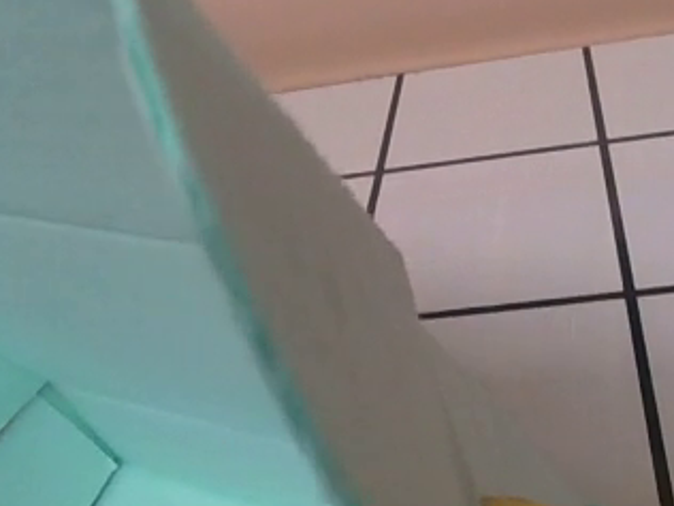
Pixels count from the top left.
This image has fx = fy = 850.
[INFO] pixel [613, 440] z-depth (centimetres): 23.1
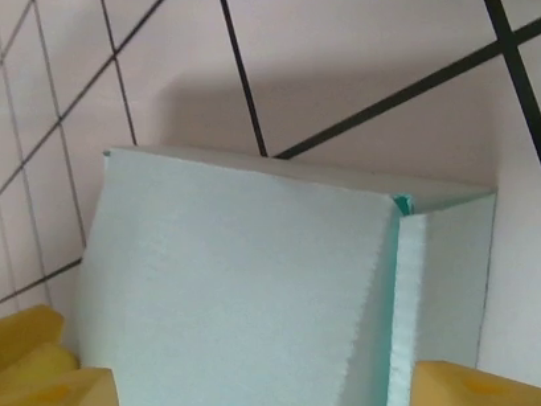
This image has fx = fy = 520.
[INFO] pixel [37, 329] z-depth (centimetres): 24.7
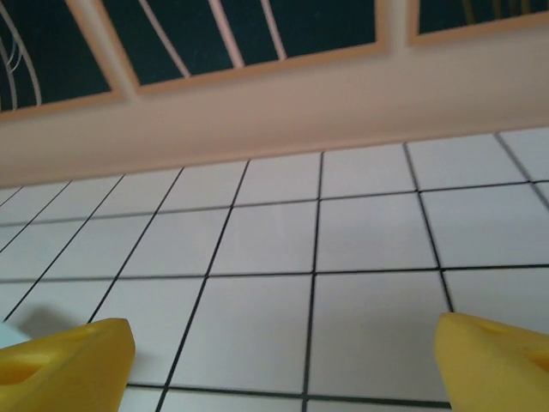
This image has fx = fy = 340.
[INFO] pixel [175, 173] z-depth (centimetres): 48.0
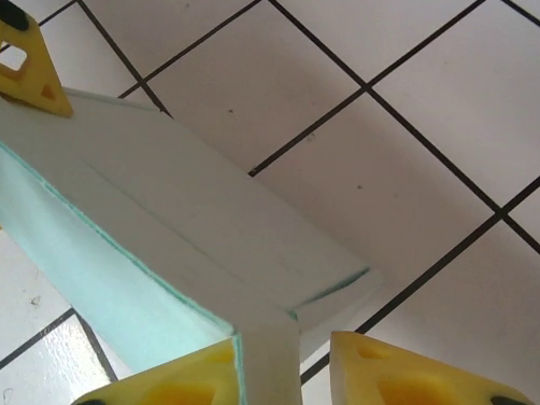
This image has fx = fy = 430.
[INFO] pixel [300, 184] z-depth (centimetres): 22.9
